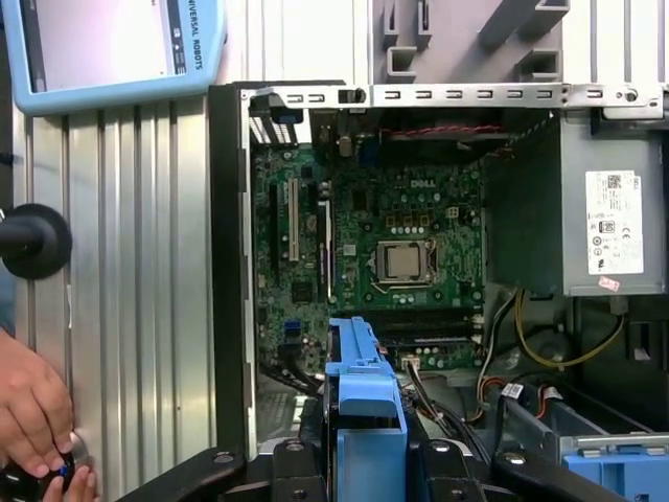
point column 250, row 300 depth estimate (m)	0.292
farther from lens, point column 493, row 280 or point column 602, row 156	point column 493, row 280
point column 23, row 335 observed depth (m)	0.455
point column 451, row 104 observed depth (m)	0.290
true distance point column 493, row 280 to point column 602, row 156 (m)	0.172
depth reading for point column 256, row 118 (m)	0.351
